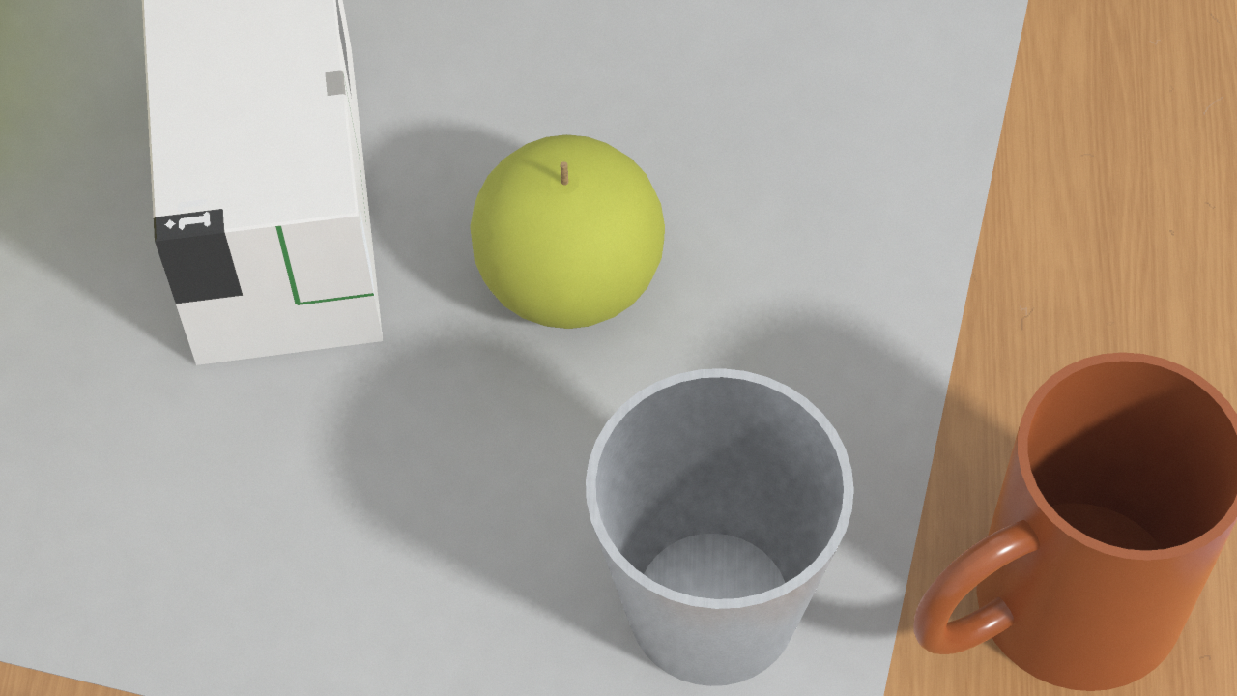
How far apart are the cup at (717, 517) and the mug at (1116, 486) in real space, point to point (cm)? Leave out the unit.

13

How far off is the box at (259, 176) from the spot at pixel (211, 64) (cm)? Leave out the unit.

5

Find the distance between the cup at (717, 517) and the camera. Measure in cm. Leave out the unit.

78

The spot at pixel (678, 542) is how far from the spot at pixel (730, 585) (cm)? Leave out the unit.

2

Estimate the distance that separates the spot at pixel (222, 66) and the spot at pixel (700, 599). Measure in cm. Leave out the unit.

25

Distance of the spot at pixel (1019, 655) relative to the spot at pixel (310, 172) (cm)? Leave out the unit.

28

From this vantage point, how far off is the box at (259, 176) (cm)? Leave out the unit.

77

